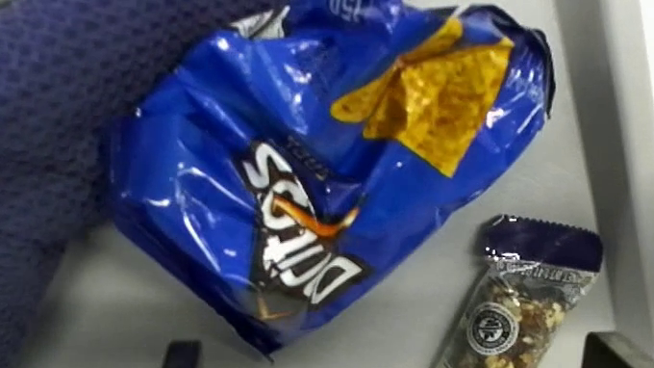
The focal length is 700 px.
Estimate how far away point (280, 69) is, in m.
0.193
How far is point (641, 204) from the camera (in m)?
0.247
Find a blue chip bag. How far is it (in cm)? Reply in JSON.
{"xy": [341, 118], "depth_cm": 18.4}
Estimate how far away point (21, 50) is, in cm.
18.2
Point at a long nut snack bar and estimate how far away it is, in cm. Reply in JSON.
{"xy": [542, 255], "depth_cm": 26.3}
